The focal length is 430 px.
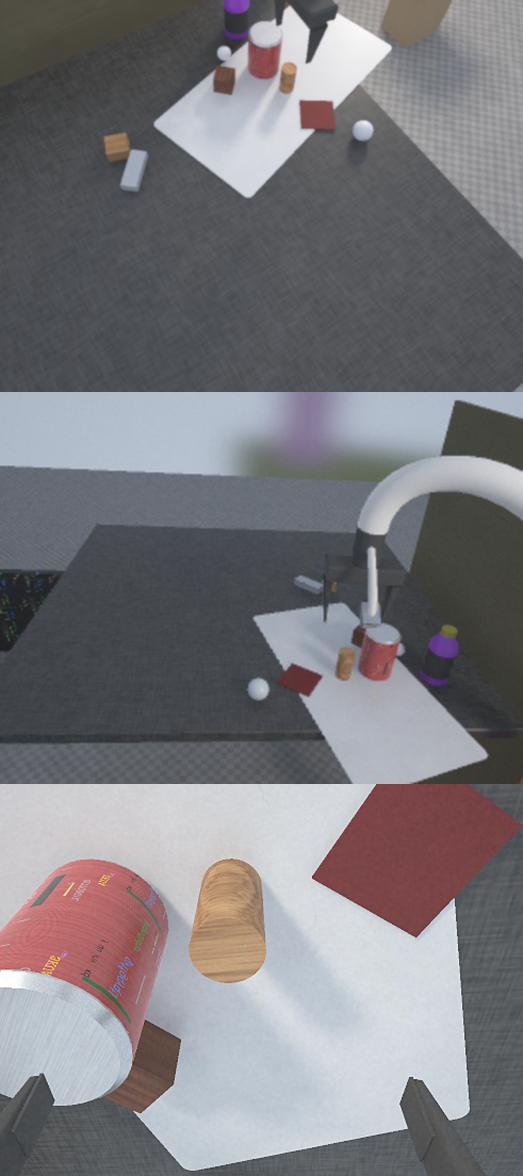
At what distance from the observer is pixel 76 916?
0.586 ft

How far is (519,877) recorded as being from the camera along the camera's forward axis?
0.811ft

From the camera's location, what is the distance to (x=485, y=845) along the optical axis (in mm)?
230

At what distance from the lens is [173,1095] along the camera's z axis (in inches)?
13.87

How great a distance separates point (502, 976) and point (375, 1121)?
16.7 centimetres

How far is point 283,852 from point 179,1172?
0.347 meters

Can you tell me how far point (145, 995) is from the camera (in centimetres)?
19.1

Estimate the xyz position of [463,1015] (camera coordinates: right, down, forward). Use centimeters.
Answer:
(14.2, 2.5, 30.6)

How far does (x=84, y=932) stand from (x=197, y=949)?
0.047m

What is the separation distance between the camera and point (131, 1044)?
0.168 meters

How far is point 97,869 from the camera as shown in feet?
0.707

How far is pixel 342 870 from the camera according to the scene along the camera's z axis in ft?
0.773

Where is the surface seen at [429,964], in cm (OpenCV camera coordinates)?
(10.8, -1.0, 27.8)

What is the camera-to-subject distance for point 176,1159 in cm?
41.2

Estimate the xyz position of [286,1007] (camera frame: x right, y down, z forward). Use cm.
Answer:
(1.7, 1.9, 29.7)
